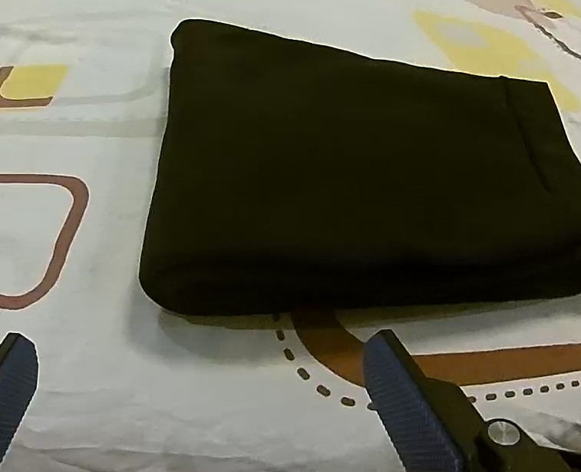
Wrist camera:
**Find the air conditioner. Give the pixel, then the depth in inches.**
air conditioner not found

